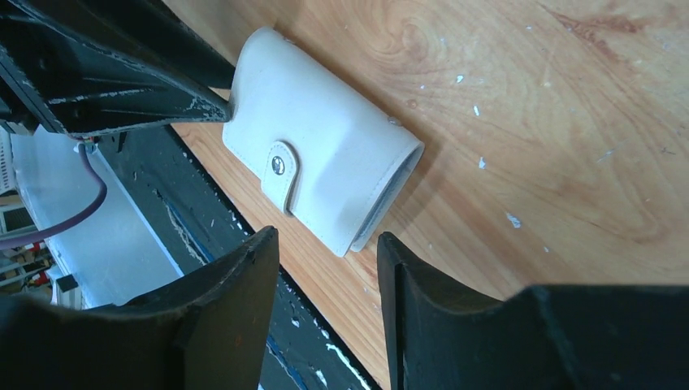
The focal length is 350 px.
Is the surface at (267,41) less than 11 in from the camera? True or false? true
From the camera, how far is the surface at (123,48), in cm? 15.0 cm
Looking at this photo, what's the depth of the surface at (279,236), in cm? 23.5 cm
